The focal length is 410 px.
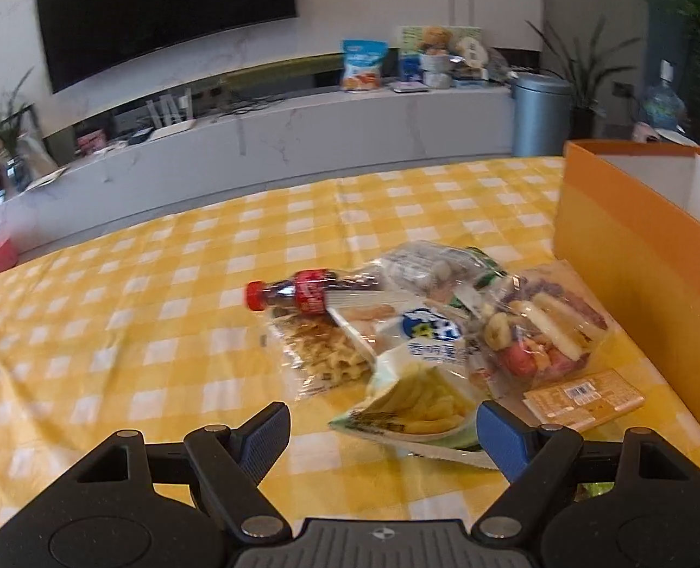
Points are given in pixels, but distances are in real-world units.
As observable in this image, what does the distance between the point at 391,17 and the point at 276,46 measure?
1.666 ft

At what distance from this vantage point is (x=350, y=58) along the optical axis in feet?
5.095

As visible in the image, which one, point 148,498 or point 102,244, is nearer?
point 148,498

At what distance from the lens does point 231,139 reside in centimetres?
148.9

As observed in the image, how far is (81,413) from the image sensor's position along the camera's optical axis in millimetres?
248

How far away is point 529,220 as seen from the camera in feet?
1.301

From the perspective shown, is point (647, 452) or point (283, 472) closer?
point (647, 452)

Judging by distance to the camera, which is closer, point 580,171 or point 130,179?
point 580,171

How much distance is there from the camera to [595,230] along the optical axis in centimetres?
27.7

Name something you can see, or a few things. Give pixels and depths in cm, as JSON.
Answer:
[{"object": "yellow checked tablecloth", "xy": [164, 287], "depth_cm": 36.7}, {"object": "TV counter", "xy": [327, 124], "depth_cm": 151.5}, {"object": "mixed fruit bag", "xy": [538, 336], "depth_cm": 19.9}, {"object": "cola bottle", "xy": [300, 292], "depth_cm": 25.2}, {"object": "flat orange pack", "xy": [585, 401], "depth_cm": 17.1}, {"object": "waffle bag", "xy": [327, 355], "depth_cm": 24.2}]

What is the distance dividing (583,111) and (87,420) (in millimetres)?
2088

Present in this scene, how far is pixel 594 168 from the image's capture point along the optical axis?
0.853 ft

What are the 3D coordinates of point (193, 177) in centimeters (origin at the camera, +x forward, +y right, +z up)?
(154.9, -64.8, 44.2)

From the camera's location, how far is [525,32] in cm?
154.2

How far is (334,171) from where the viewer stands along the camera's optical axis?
63.90 inches

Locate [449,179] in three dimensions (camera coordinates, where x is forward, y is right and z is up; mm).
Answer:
(492, 124, 133)

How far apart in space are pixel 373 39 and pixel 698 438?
1.809 m

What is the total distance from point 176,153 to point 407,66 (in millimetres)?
1038
